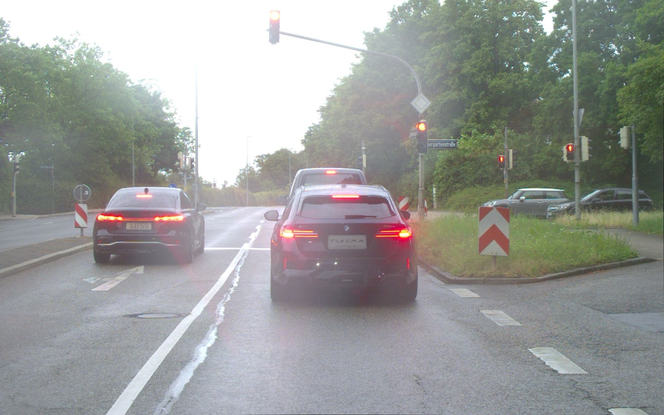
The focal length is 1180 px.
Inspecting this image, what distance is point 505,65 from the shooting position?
72000 millimetres

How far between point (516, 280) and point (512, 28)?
5399 centimetres

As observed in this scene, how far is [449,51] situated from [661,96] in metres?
39.8

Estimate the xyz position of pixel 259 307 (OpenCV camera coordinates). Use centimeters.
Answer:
(-86, 127, 1454)

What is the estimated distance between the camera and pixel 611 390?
356 inches

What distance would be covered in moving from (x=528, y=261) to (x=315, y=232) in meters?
5.32

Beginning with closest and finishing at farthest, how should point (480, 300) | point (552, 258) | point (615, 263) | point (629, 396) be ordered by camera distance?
point (629, 396)
point (480, 300)
point (552, 258)
point (615, 263)

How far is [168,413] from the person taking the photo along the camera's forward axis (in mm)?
8072

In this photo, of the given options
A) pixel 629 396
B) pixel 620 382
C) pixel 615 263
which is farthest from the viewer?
pixel 615 263

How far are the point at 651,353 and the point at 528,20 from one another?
199ft

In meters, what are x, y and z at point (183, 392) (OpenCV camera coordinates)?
(-1.08, 1.38, 8.75)

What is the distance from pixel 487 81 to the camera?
6873cm

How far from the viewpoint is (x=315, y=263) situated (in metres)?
14.4

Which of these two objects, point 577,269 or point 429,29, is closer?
point 577,269

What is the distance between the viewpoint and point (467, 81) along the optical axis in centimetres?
6962

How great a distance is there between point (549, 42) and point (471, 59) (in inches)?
491

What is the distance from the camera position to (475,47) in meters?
69.9

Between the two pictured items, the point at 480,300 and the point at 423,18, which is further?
the point at 423,18

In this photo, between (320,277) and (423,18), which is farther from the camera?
(423,18)

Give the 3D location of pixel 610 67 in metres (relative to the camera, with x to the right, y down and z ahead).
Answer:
(14.30, -6.87, 60.25)

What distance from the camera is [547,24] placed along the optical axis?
2802 inches

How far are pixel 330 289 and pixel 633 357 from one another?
15.7 ft

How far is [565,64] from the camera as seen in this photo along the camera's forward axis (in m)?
63.5
